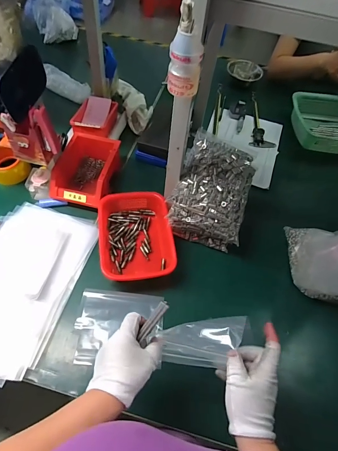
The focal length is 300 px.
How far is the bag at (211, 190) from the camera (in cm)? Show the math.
Edge pixels: (227, 144), (196, 243)
Actual span ≈ 24.7 cm
Span in pixels = √((227 - 196)² + (243 - 144)²) = 104 px
Depth = focal length × actual span / span in pixels = 300 × 24.7 / 104 = 71.2 cm
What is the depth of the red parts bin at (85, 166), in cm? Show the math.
Edge pixels: (93, 135), (77, 204)
Actual span ≈ 17.8 cm
Span in pixels = √((93 - 77)² + (204 - 135)²) = 71 px
Depth = focal length × actual span / span in pixels = 300 × 17.8 / 71 = 75.2 cm
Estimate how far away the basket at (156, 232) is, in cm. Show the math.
Edge pixels: (136, 192), (136, 281)
Actual span ≈ 20.0 cm
Span in pixels = 281 - 192 = 89 px
Depth = focal length × actual span / span in pixels = 300 × 20.0 / 89 = 67.4 cm
